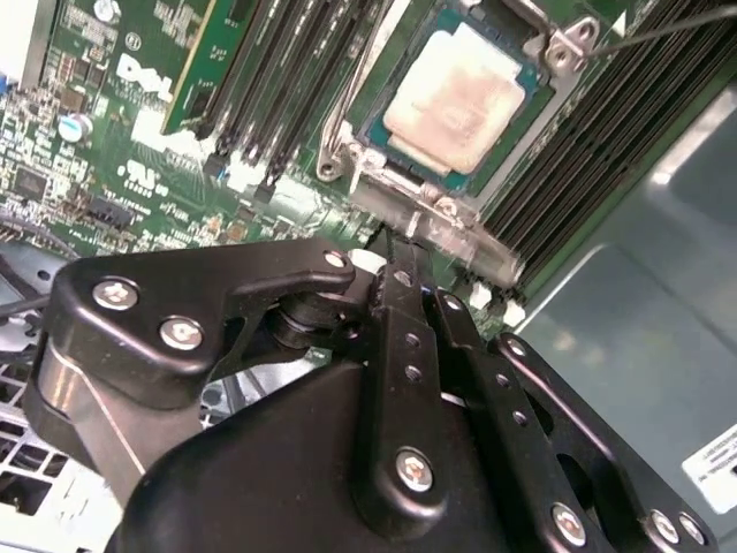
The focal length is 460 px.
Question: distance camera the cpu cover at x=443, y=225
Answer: 19.9 cm

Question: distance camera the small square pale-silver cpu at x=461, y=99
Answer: 16.8 cm

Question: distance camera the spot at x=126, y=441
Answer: 6.1 cm

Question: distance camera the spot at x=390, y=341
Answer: 8.8 cm

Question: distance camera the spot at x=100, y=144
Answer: 17.8 cm

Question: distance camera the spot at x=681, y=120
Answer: 18.4 cm

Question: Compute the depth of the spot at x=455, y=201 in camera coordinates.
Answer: 19.2 cm

